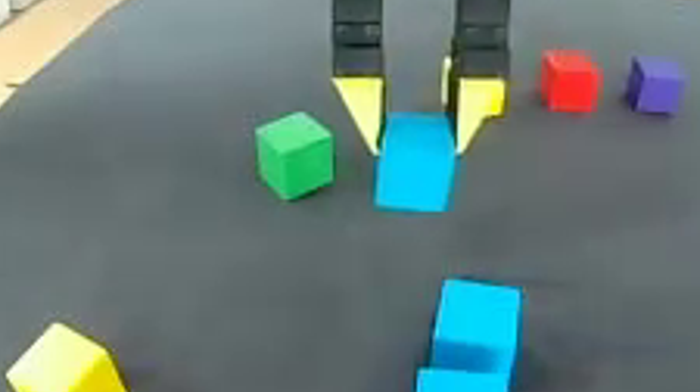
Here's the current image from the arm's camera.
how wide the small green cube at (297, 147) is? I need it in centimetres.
roughly 4.1 centimetres
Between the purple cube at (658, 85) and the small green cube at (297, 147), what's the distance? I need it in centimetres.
roughly 25.4 centimetres
